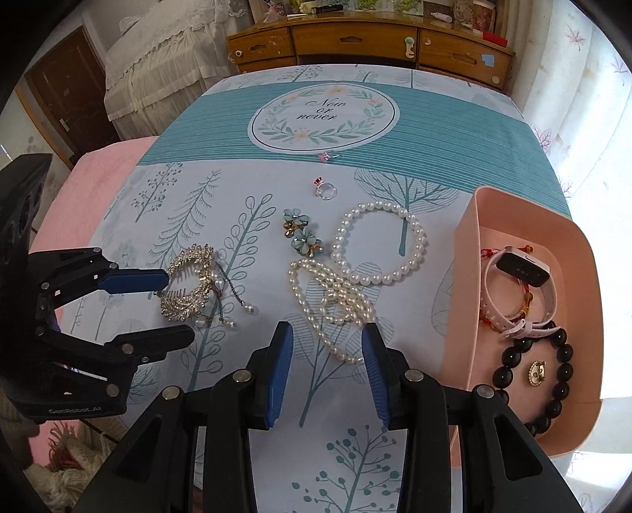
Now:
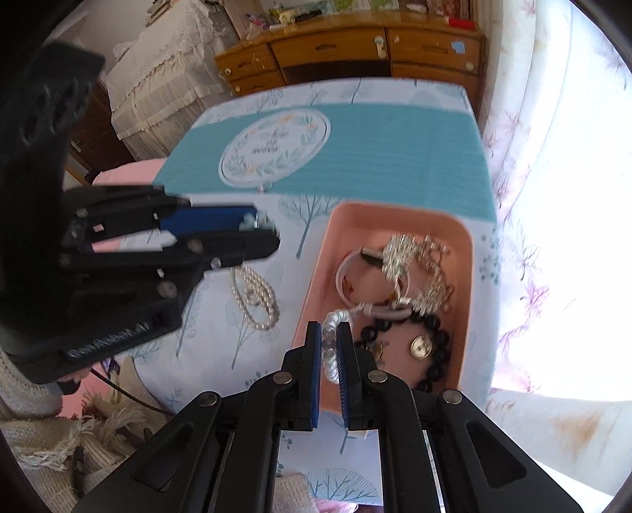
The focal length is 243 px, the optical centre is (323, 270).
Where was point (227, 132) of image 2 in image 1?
[255, 97]
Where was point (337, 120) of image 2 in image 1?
[401, 100]
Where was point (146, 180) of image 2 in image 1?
[136, 158]
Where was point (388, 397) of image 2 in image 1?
on the gripper
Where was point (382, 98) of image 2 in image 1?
[443, 91]
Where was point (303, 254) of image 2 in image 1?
[409, 250]
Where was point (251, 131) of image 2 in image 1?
[289, 97]
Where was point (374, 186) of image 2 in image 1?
[472, 178]
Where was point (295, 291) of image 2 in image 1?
[406, 303]
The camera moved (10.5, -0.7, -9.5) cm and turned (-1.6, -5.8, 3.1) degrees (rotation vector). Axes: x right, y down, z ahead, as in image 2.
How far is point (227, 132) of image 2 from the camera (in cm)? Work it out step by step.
In image 1: (255, 97)
Lens distortion: too large to triangulate
Depth: about 42.9 cm
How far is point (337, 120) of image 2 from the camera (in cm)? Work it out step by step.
In image 1: (401, 100)
Lens distortion: too large to triangulate
Depth: about 35.2 cm
